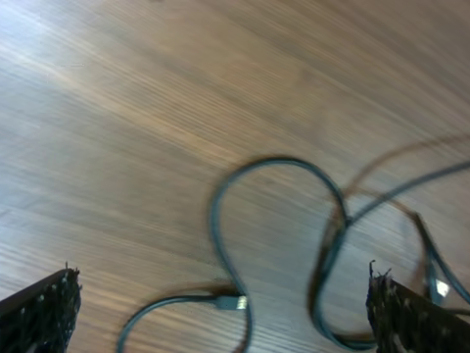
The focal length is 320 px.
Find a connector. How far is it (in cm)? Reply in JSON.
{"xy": [226, 302], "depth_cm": 28.4}
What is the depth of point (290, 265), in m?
0.295
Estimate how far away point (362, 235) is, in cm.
30.6
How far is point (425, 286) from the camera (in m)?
0.342
